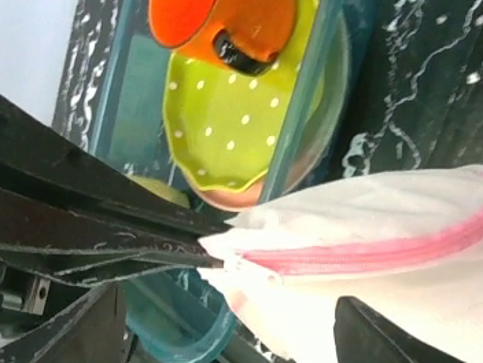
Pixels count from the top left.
How far apart sideways are the gripper tips and the orange mug, and in what direction? Answer: left by 2 millimetres
From this vantage point, how far off is the bag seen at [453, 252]? Answer: 204 millimetres
Is the pointing axis of your fingers within 40 millimetres of the pink zip? (Y/N) Answer: N
gripper axis vs the bag: inside 40 millimetres? (Y/N) Answer: N
How far must the jaws travel forward to reach the level of the pink zip? Answer: 37 millimetres
